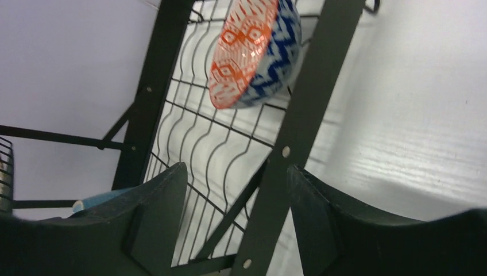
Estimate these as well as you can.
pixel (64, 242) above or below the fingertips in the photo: below
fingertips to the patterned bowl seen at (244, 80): 74 mm
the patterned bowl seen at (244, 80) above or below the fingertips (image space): above
